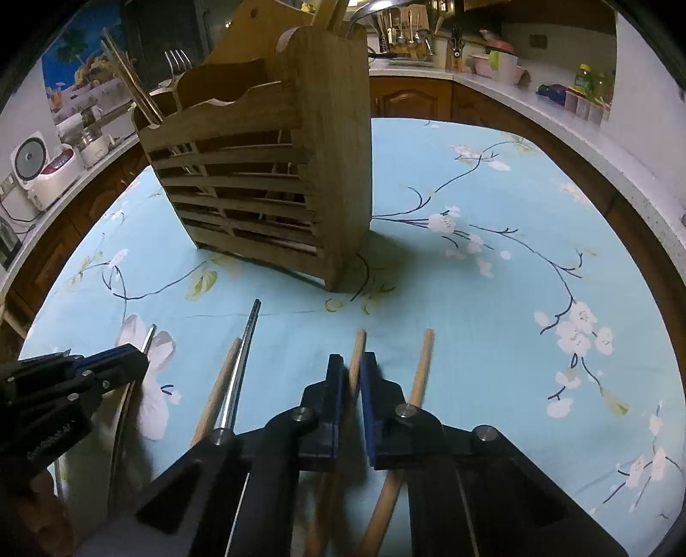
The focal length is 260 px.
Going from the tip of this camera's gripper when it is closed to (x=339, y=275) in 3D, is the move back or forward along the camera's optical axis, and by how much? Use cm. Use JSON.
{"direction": "forward", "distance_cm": 2.8}

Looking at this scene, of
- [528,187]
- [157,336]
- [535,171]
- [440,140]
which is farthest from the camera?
[440,140]

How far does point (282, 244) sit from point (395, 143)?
232mm

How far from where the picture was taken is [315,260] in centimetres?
14.5

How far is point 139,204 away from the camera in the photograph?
0.959ft

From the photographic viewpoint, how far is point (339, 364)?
10.8 centimetres

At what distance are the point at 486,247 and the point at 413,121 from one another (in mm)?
295

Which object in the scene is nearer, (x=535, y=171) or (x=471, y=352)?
(x=471, y=352)

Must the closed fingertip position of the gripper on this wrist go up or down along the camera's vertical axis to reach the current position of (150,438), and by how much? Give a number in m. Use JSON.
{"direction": "down", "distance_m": 0.047}

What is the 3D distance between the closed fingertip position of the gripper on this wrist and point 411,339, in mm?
34

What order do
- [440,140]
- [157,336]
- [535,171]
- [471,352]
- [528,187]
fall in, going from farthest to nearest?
[440,140] > [535,171] > [528,187] > [157,336] > [471,352]

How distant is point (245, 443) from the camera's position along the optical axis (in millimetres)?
64

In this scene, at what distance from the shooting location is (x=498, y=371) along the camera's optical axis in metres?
0.11

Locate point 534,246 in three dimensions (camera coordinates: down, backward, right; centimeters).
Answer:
(-3.7, -16.4, 14.3)

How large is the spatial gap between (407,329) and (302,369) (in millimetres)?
58

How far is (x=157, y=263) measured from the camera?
195 millimetres

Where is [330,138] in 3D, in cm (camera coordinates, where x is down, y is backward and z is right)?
(-6.6, -9.8, -0.8)

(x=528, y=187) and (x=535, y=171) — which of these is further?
(x=535, y=171)

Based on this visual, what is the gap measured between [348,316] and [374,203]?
0.360 feet

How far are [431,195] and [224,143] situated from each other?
0.556 feet

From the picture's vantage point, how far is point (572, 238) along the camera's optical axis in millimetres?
168

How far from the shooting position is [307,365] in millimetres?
128

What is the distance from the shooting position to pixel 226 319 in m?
0.15

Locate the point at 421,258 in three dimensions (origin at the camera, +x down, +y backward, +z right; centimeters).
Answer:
(-2.3, -16.5, 4.7)

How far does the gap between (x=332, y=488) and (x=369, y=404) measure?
0.05m

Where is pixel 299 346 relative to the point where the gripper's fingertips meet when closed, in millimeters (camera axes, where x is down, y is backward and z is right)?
(-9, -6, -27)
